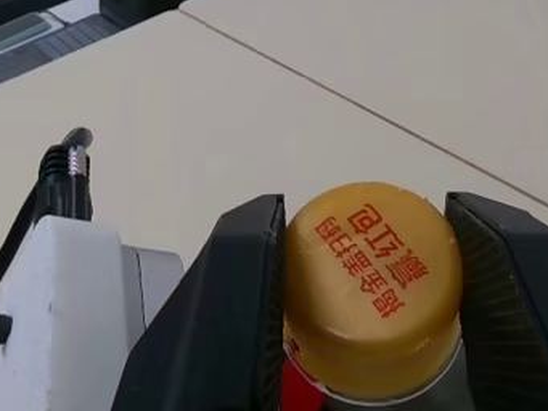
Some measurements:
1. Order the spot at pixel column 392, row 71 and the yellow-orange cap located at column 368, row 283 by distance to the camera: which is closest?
The yellow-orange cap located at column 368, row 283
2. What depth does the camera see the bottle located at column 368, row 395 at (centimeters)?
9.3 centimeters
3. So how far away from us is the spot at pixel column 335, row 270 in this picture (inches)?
3.5 inches
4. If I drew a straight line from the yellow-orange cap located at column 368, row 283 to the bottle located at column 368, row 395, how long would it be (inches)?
0.7 inches
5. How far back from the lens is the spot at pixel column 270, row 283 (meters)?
0.076 meters
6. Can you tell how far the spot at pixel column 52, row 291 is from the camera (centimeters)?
11.1 centimeters
